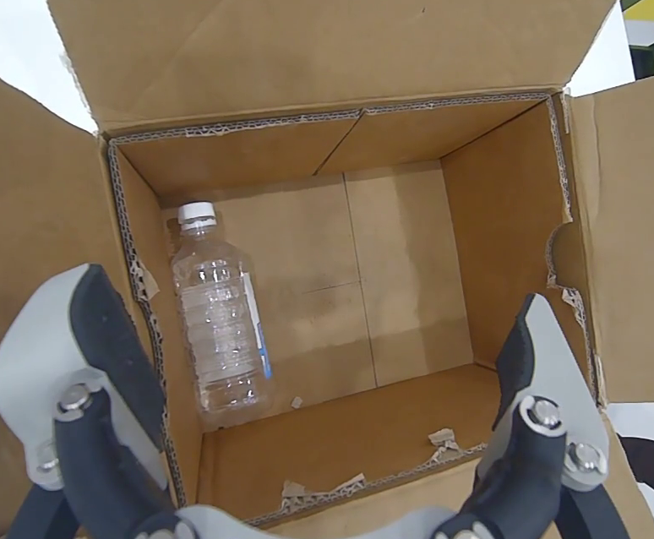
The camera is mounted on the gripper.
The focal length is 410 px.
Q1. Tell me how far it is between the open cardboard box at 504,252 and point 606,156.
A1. Best guess: 112mm.

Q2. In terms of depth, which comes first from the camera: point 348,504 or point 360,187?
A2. Point 348,504 is the nearer one.

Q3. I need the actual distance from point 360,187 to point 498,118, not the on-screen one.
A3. Straight line: 142mm.

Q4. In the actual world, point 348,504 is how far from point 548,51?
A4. They're about 306mm apart.

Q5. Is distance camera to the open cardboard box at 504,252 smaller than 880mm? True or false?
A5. True

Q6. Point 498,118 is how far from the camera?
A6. About 315mm.

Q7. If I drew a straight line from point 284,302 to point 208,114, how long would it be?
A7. Straight line: 206mm.

